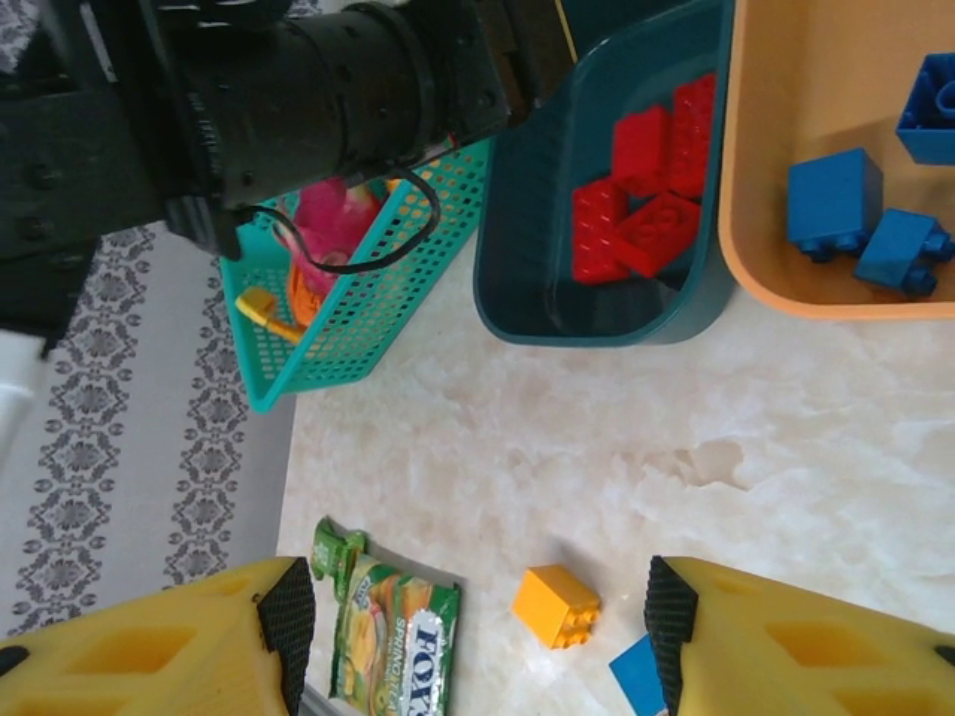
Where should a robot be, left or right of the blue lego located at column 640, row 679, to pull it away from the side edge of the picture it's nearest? left
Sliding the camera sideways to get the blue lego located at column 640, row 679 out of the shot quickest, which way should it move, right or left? left
